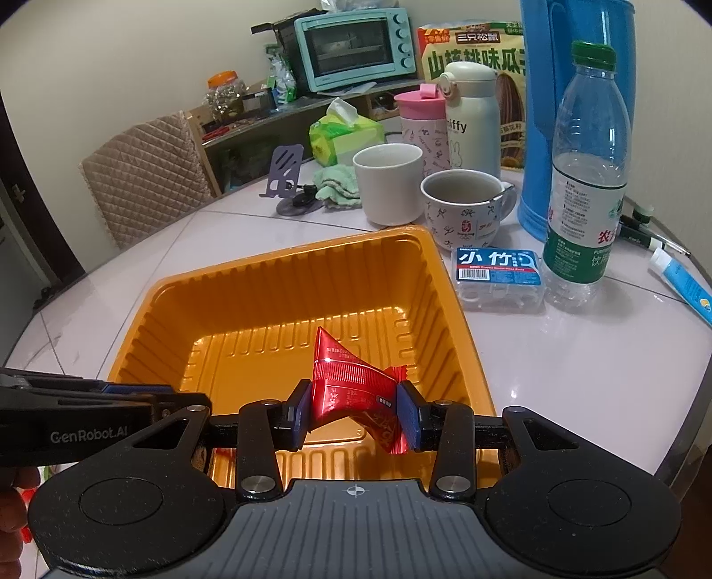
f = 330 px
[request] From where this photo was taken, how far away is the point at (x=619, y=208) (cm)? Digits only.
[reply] 18.4
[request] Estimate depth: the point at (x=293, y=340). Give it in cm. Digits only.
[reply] 29.7
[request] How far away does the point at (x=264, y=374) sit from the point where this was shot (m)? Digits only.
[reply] 0.277
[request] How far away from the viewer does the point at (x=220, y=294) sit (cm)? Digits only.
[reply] 29.6
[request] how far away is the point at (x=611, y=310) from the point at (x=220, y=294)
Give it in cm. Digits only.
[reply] 37.8
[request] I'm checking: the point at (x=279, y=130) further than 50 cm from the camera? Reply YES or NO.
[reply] YES.
